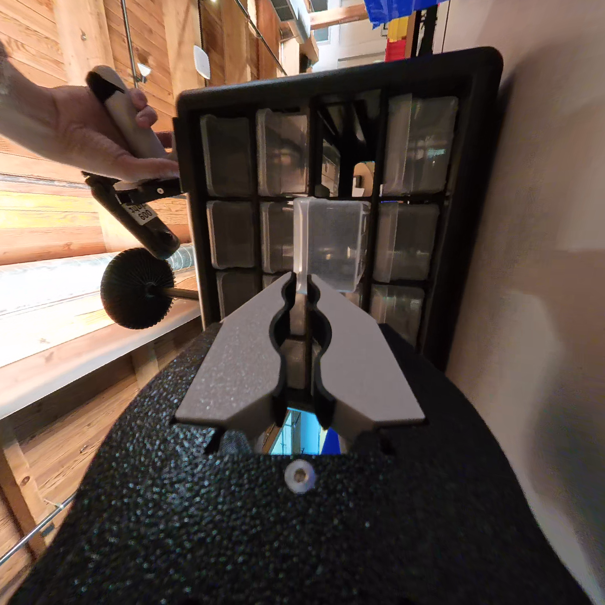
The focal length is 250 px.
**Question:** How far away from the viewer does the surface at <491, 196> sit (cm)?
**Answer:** The depth is 14.1 centimeters.

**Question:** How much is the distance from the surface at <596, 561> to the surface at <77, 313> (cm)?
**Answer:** About 251.1 centimeters.

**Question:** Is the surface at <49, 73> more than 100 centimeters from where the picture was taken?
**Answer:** yes

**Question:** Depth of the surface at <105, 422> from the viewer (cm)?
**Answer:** It's 275.8 centimeters away.

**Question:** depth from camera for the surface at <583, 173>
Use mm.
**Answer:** Looks like 76 millimeters.

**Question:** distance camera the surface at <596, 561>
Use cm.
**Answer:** 5.8 centimeters.

